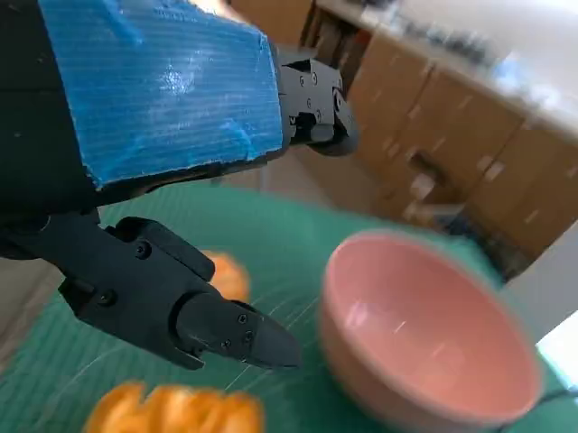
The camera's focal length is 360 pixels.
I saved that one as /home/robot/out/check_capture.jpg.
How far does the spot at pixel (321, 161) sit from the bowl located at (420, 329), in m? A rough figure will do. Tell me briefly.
About 2.1 metres, straight-line.
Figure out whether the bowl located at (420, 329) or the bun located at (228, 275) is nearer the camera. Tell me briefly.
It's the bun.
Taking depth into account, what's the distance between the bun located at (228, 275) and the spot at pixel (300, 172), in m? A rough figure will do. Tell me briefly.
Roughly 1.9 metres.
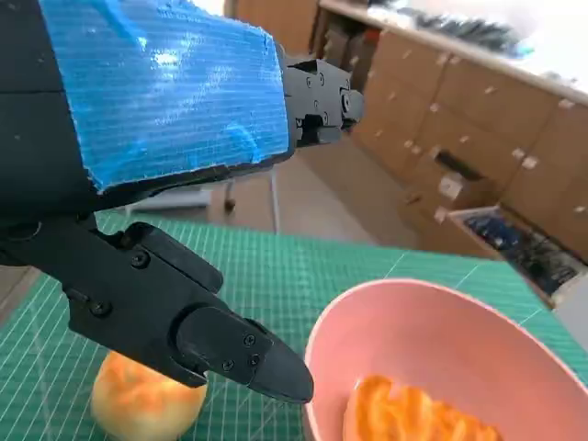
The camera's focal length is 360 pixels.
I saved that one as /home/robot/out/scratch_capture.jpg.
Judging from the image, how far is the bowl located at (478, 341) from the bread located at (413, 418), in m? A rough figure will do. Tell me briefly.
Estimated: 0.1 metres.
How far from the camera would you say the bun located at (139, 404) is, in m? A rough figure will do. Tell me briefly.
Close to 0.2 metres.
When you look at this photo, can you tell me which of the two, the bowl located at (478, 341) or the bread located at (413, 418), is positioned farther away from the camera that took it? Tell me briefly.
The bowl sits farther back.
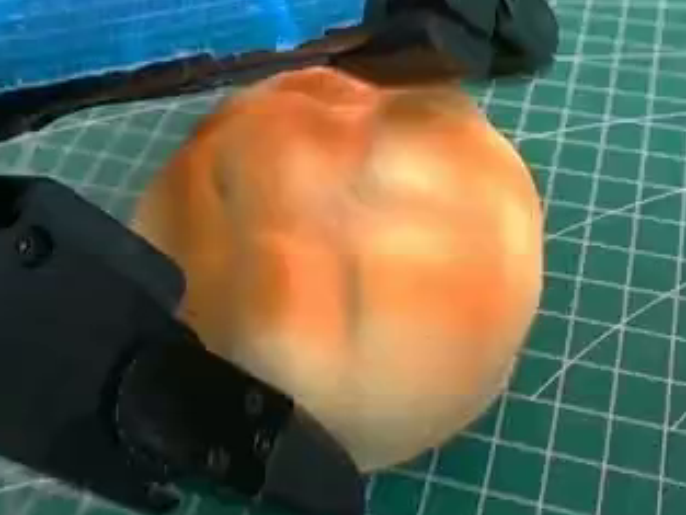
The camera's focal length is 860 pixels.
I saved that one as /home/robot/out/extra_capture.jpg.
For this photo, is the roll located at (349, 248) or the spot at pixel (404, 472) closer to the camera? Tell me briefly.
The roll located at (349, 248), it seems.
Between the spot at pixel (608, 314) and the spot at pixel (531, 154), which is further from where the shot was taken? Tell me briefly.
The spot at pixel (531, 154) is the farther one.
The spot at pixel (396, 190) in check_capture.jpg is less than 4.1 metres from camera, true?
Yes
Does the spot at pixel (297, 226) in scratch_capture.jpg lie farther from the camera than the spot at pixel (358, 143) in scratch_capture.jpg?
No
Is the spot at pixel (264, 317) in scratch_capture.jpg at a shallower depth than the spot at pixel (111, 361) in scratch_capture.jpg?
No
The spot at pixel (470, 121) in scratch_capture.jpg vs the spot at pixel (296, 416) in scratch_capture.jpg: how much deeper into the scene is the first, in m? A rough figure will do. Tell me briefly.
Just about 1.6 metres.
